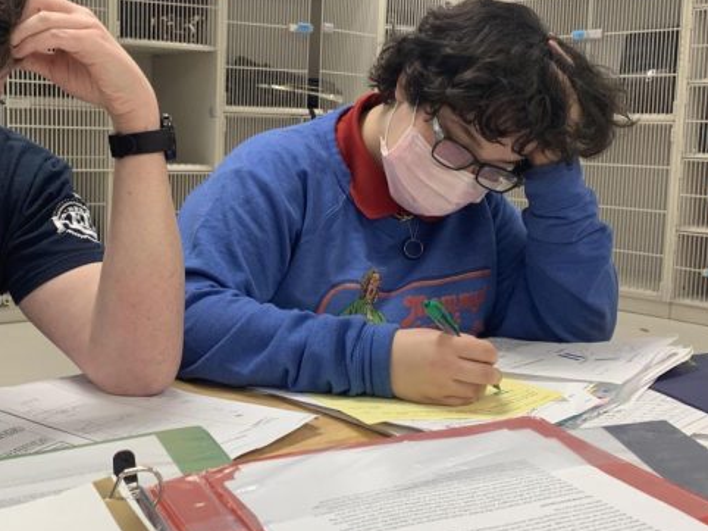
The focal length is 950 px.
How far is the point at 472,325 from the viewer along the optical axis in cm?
147

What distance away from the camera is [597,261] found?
4.80 feet

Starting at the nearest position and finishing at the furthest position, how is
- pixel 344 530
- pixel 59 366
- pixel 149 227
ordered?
pixel 344 530 < pixel 149 227 < pixel 59 366

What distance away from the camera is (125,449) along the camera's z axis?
0.77 meters

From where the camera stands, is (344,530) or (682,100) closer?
(344,530)

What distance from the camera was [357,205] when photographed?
1369mm

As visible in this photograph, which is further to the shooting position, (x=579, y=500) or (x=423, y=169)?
(x=423, y=169)

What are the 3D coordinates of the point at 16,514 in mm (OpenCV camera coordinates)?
(-209, 155, 570)

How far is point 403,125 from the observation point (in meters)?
1.35

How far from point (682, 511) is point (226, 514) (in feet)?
0.99

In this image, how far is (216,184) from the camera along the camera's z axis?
1329 mm

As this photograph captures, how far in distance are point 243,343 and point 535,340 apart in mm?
538

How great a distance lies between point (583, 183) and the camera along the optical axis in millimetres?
1490

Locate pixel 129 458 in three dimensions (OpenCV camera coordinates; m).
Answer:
(-0.15, 0.13, 0.64)

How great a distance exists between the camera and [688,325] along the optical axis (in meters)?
4.68

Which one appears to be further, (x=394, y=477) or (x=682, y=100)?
(x=682, y=100)

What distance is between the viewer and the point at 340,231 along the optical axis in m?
1.35

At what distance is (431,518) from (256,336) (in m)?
0.51

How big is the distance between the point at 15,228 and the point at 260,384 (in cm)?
39

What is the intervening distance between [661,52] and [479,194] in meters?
3.76

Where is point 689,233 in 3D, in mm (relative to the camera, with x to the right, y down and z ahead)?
(1559, -151, 4694)

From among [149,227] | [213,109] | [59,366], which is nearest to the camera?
[149,227]

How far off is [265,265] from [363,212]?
0.58 feet
